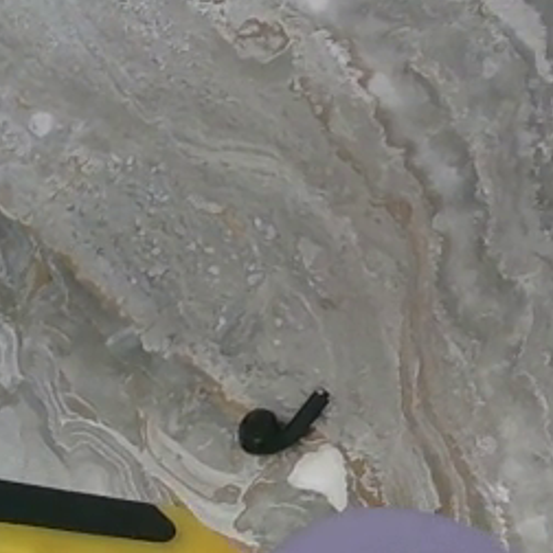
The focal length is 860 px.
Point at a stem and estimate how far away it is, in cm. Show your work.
Location: (268, 431)
Opposite edges: (238, 440), (321, 414)
Span in pixels = sqrt((321 - 238)^2 + (440 - 414)^2) = 87 px
True span: about 2.9 cm
Depth = focal length * true span / span in pixels = 860 * 2.9 / 87 = 28.7 cm
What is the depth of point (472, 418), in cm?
26.9
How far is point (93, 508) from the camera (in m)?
0.124
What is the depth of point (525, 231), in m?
0.274
